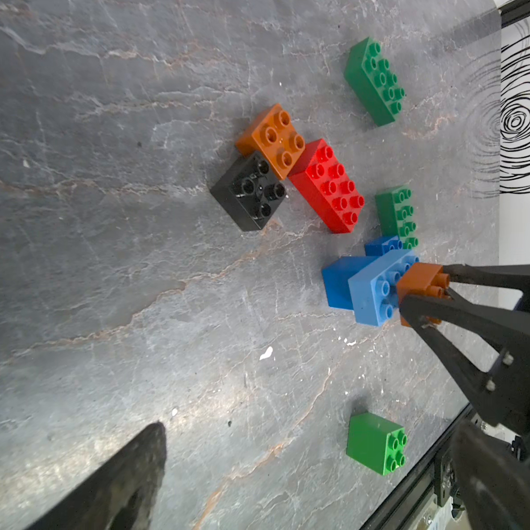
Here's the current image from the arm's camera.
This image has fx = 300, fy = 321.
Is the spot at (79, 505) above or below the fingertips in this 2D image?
Below
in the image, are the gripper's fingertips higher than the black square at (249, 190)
No
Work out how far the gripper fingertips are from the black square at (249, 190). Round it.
12 centimetres
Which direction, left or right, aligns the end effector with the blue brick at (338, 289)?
Right
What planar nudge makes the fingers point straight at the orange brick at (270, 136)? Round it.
Left: 2 centimetres / up: 7 centimetres
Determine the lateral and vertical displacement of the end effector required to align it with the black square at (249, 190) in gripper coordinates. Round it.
Left: 3 centimetres / up: 5 centimetres
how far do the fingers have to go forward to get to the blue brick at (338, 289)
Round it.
14 centimetres
